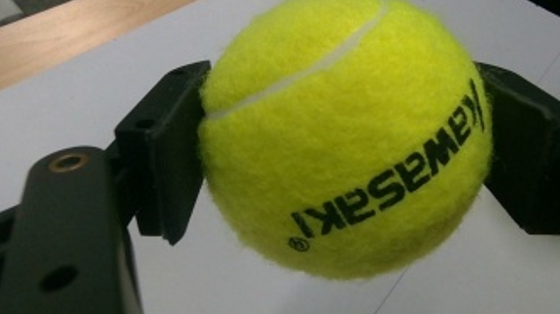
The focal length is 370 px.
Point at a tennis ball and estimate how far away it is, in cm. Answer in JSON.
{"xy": [345, 130], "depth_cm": 7.3}
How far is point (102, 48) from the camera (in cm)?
31.1
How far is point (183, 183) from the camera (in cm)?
8.7
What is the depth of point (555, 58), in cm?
38.9
